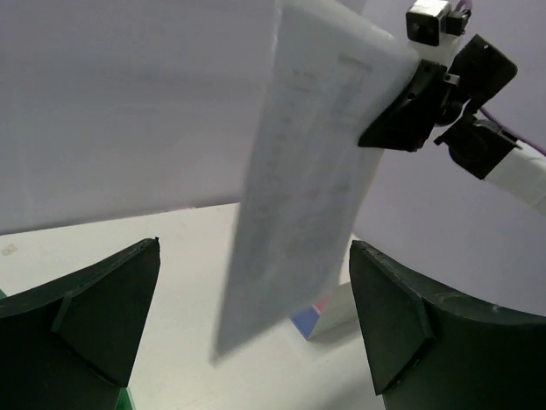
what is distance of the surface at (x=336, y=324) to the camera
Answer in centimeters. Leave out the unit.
75.1
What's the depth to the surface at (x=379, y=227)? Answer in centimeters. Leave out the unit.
101.9
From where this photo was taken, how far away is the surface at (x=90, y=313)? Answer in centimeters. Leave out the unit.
9.2
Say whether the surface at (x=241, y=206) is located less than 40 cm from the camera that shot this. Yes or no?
Yes
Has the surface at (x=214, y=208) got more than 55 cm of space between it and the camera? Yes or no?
Yes
